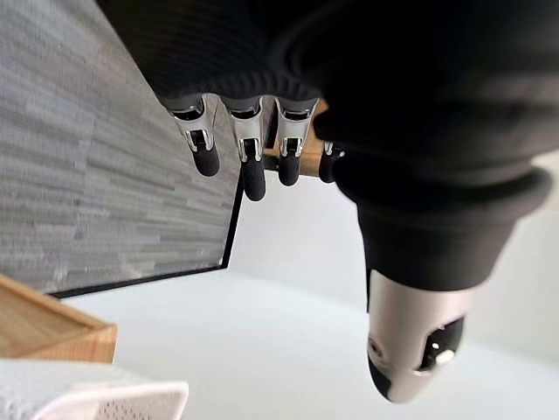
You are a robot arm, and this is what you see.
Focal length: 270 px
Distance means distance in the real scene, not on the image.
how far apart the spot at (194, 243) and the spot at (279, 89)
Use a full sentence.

The spot at (194, 243) and the spot at (279, 89) sit about 44.0in from each other.

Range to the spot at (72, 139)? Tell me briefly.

The depth of the spot at (72, 139) is 25.9in.

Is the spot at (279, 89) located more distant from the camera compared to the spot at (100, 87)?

No.

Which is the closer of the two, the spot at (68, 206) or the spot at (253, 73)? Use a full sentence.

The nearer to the camera, of the spot at (68, 206) and the spot at (253, 73), is the spot at (253, 73).

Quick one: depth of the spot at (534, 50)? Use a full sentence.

The distance from the camera to the spot at (534, 50) is 1.6in.

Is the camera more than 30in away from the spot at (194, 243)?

Yes.

